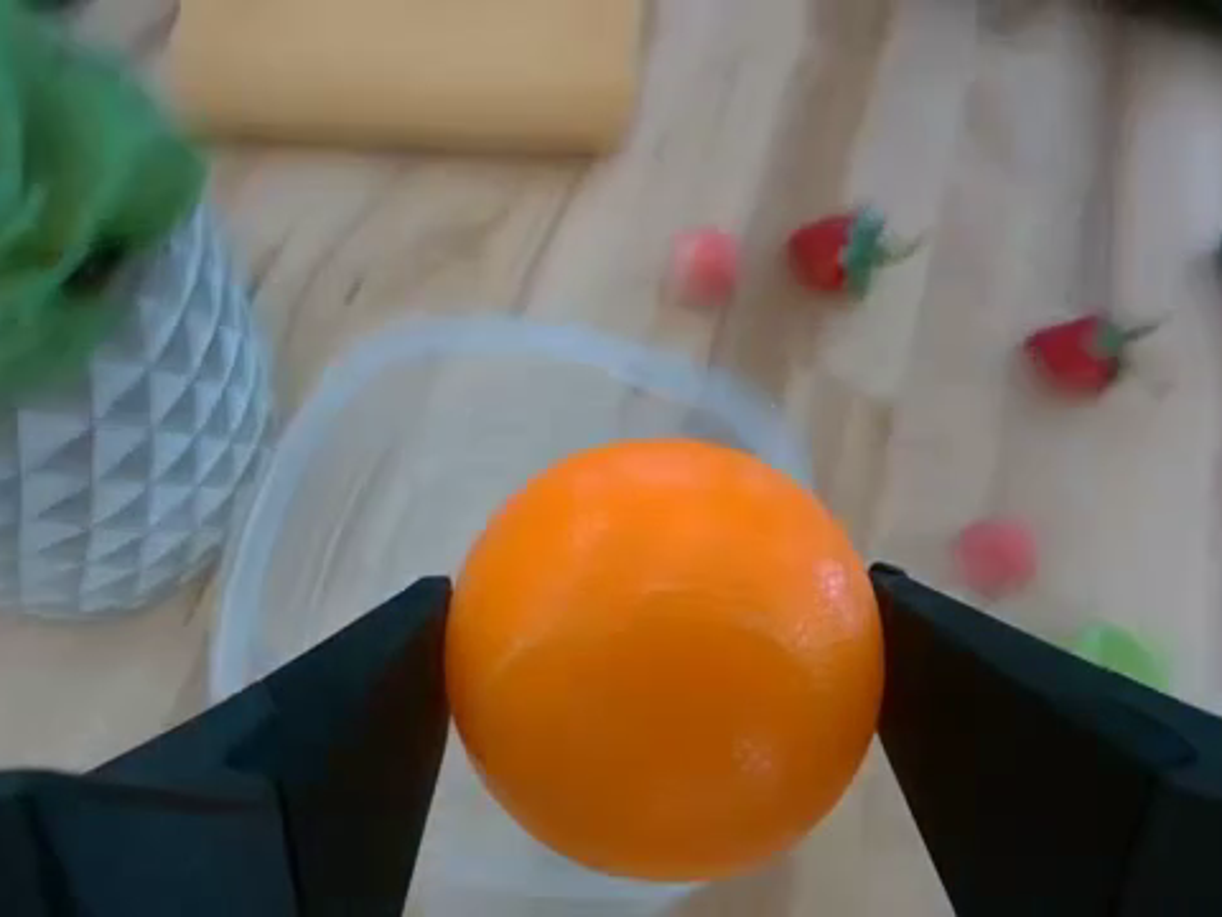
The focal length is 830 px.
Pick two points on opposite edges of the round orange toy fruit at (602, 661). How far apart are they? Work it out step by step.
Physical size ≈ 4.7 cm
Edges: (446, 661), (882, 661)
Apparent size = 882 - 446 = 436 px
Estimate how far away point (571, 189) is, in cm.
36.2
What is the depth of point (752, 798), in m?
0.081
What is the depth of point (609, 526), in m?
0.085
